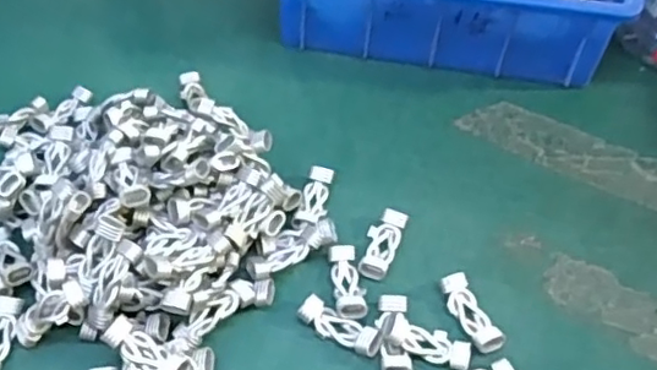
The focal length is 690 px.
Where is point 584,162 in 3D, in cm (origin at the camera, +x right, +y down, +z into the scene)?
(16.2, -1.5, 45.5)

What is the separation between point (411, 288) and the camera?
382 mm

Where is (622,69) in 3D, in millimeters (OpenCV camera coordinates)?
(209, -83, 513)

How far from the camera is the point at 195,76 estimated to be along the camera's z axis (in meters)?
0.474

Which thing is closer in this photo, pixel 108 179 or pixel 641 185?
pixel 108 179

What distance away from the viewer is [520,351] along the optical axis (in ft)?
1.195

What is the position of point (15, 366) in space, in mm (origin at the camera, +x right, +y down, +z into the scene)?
(-157, 91, 337)

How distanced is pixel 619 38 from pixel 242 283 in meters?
0.355

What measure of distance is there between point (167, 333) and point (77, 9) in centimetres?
30.4

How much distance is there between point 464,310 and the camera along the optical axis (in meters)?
0.374

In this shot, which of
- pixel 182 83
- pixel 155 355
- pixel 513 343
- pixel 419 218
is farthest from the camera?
pixel 182 83

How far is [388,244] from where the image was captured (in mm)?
398

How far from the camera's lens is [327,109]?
0.472 m

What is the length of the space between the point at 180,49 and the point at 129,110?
10.6 centimetres

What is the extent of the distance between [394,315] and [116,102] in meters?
0.214

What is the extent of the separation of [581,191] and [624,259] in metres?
0.050

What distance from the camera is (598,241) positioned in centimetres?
41.4

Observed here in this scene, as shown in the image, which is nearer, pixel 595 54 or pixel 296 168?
pixel 296 168

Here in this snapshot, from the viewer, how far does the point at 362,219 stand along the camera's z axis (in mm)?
409

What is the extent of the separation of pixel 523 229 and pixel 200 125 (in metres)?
0.197

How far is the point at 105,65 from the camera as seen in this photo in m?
0.490

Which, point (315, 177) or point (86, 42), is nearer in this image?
point (315, 177)

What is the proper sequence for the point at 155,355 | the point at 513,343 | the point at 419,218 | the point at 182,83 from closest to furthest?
the point at 155,355, the point at 513,343, the point at 419,218, the point at 182,83
